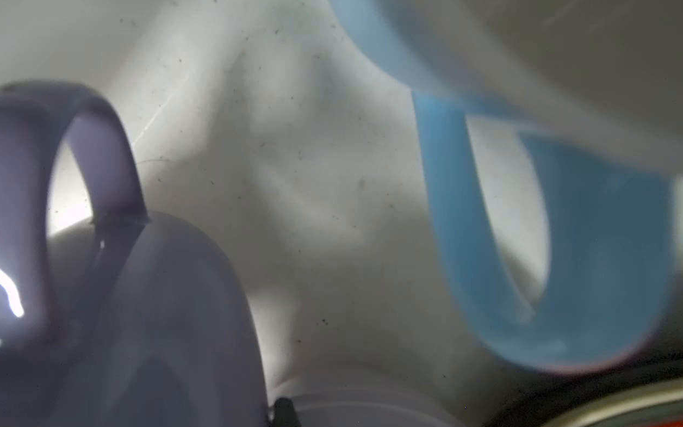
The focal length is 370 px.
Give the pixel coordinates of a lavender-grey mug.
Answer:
(150,347)

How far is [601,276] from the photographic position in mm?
52

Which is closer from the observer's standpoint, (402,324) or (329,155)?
(329,155)

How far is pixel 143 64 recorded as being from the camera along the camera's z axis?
12.0 cm

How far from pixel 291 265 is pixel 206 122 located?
6.4cm

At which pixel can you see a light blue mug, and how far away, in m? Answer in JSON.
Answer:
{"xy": [601, 262], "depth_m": 0.051}

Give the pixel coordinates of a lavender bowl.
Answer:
[392, 420]

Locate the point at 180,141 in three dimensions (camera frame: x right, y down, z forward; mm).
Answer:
(-63, -26, 131)

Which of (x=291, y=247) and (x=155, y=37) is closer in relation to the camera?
(x=155, y=37)

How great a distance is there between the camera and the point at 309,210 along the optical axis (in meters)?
0.146

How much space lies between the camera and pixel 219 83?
0.413 feet

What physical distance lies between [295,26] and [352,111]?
3.3 cm

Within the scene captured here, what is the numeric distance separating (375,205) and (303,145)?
3.5cm

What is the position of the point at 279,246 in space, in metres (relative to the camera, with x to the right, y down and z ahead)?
(-0.027, 0.013, 0.150)

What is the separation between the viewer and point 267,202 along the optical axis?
14.3 cm

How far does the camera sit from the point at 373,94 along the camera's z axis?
133mm

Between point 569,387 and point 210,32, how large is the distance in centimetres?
17.3

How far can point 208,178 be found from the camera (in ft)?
0.451

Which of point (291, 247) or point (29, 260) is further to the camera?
point (291, 247)

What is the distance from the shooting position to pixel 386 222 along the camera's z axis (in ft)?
0.493
